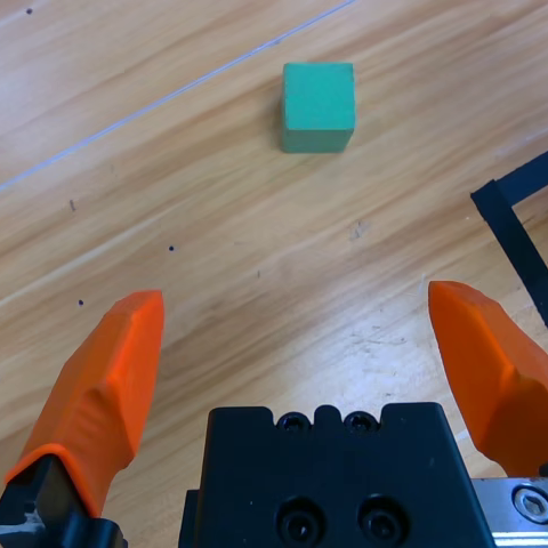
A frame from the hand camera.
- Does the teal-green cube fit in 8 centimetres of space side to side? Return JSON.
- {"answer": true}
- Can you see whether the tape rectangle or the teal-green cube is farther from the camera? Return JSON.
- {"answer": "tape rectangle"}
